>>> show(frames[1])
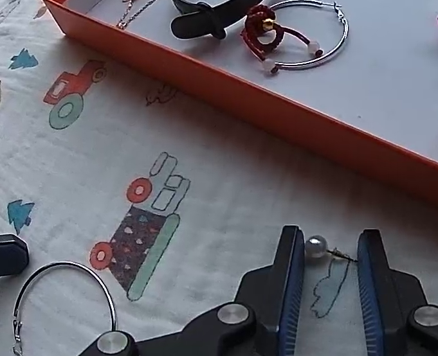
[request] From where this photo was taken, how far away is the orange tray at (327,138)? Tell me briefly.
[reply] 129 millimetres.
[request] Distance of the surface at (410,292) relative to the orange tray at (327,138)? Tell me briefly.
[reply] It comes to 61 millimetres.
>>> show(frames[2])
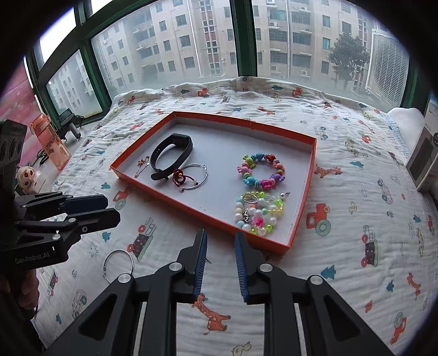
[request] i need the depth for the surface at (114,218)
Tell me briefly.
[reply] The depth is 132 millimetres.
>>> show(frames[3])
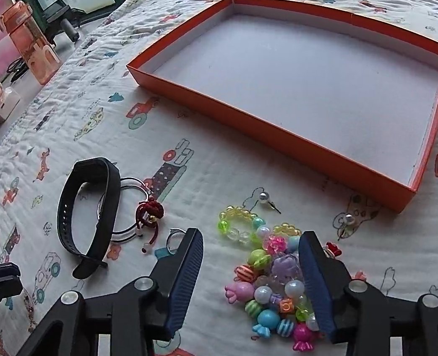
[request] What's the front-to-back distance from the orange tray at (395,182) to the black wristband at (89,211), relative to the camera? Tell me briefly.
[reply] About 92 millimetres further away.
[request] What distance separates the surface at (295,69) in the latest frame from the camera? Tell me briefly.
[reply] Maybe 224 millimetres.
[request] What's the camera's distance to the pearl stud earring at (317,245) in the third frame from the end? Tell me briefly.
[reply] 129 millimetres from the camera.
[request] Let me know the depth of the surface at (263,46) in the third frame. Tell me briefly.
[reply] Roughly 259 millimetres from the viewpoint.
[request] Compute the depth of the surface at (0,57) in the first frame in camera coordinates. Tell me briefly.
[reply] 239 millimetres, roughly.
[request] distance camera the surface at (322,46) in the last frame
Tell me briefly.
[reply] It's roughly 236 millimetres from the lens.
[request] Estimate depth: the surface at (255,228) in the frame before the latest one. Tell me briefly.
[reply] I'd estimate 175 millimetres.
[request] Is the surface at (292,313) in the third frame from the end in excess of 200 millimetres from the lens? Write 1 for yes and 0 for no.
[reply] 0
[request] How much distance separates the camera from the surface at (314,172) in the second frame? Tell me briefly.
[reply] Looks like 226 millimetres.
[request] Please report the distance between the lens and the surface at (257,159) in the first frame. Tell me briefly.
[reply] 153 millimetres from the camera.
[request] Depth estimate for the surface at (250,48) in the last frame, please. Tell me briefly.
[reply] Looks like 265 millimetres.
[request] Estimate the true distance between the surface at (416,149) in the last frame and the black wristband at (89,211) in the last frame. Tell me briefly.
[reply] About 268 millimetres apart.
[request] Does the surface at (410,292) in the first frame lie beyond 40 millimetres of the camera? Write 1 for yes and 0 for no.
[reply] 1
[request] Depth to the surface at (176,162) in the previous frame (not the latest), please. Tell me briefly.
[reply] 249 millimetres from the camera.
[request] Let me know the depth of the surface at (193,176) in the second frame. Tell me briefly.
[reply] The depth is 248 millimetres.
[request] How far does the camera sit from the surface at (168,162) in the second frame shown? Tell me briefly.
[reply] Around 276 millimetres.
